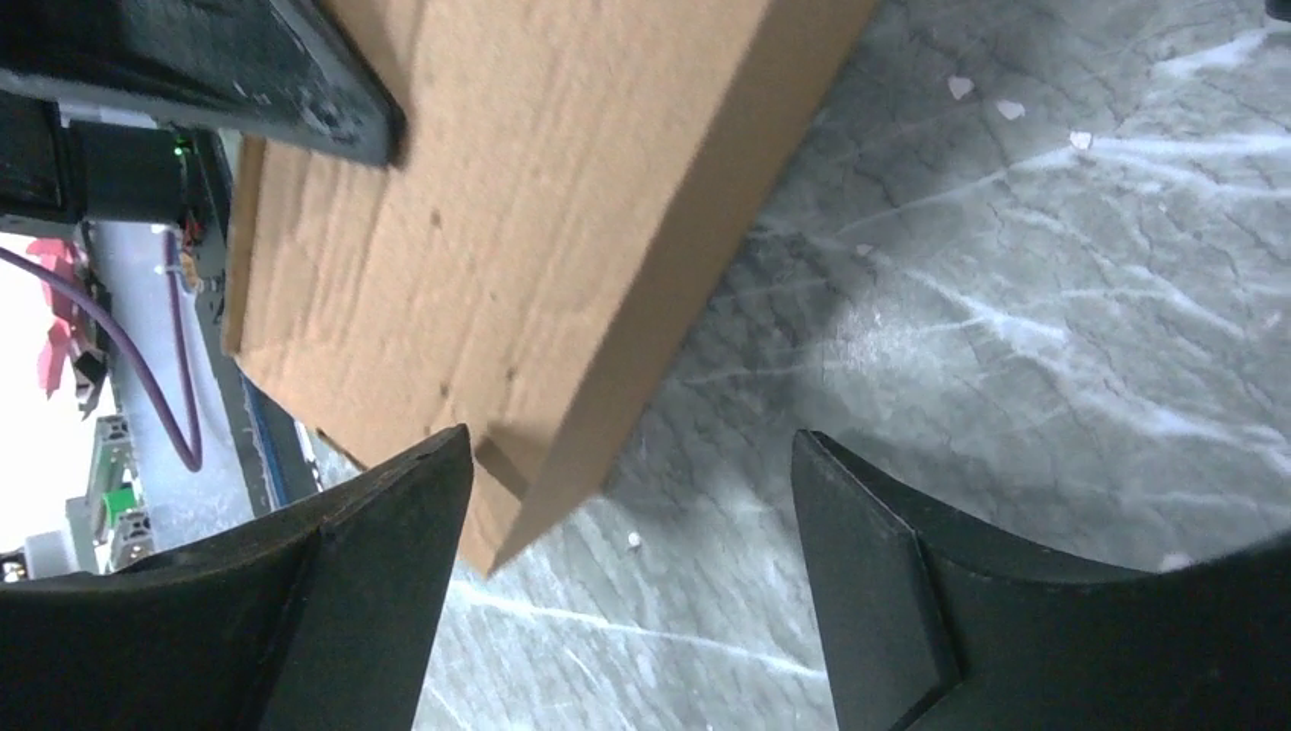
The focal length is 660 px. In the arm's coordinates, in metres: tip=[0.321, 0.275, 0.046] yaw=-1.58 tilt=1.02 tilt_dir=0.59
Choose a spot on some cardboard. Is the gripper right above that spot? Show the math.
Cardboard: pixel (472, 288)
Spot straight below the gripper: (720, 425)
Gap right in the image ≈ -0.019 m
Gap up in the image ≈ 0.035 m
Image right, in the arm's axes = (cos(yaw), sin(yaw)) = (cos(-1.58), sin(-1.58)) = (-0.009, -1.000)
Image up, in the arm's axes = (-sin(yaw), cos(yaw)) = (1.000, -0.009)
Move = gap right · image right + gap up · image up = -0.019 · (-0.009, -1.000) + 0.035 · (1.000, -0.009) = (0.035, 0.019) m
Target = tip + move = (0.321, 0.275) + (0.035, 0.019) = (0.356, 0.294) m
Length of the move = √(0.035² + 0.019²) = 0.040 m
Lined up (within 0.02 m)? 0.040 ≥ 0.02, so no
